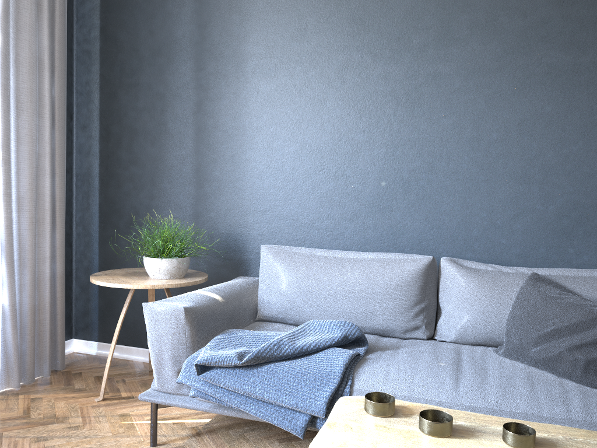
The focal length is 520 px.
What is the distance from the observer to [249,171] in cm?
292

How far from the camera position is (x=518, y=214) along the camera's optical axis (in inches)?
98.6

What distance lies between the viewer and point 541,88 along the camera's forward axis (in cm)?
244

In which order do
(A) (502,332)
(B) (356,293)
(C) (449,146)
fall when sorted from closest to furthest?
(A) (502,332)
(B) (356,293)
(C) (449,146)

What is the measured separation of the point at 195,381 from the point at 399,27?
1.96 m

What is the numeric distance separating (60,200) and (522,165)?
245cm

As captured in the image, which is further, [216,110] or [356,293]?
[216,110]

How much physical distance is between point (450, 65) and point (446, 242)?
88cm

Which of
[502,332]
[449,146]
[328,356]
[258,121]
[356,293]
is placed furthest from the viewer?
[258,121]

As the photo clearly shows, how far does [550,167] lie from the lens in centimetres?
245

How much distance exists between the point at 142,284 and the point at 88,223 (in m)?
1.07

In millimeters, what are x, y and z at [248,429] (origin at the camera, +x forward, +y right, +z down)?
(2307, -225, 880)

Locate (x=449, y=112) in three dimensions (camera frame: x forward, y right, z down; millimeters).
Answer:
(2573, 753, -594)

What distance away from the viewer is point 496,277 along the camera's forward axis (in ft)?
7.31

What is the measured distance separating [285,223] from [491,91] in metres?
1.25

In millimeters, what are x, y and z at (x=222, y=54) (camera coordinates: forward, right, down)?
(2931, -431, -1007)

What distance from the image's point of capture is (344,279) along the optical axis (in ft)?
7.86

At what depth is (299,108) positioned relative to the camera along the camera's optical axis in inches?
111

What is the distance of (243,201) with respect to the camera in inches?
116

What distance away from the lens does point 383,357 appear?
2053 millimetres

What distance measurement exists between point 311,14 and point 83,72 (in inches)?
58.6
